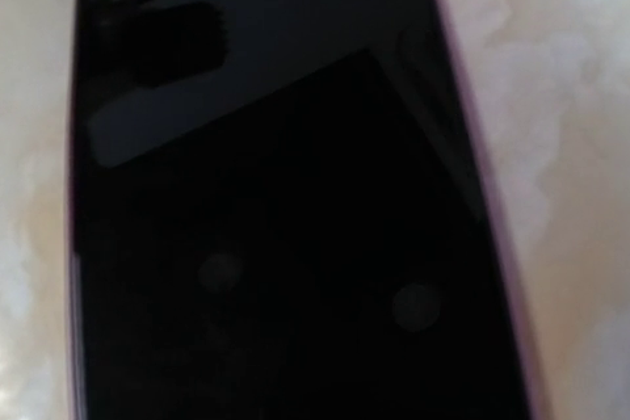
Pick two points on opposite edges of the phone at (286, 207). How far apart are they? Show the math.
Real size ≈ 7.4 cm
Edges: (70, 220), (483, 197)
Size in pixels = √((483 - 70)² + (220 - 197)²) = 414 px
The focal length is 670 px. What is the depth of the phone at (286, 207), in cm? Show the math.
Distance from the camera = focal length × real size / size in pixels = 670 × 7.4 / 414 = 12.0 cm
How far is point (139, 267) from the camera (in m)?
0.11
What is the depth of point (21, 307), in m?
0.11
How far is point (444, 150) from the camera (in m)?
0.12
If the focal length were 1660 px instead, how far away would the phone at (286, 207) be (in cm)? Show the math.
Distance from the camera = focal length × real size / size in pixels = 1660 × 7.4 / 414 = 29.7 cm
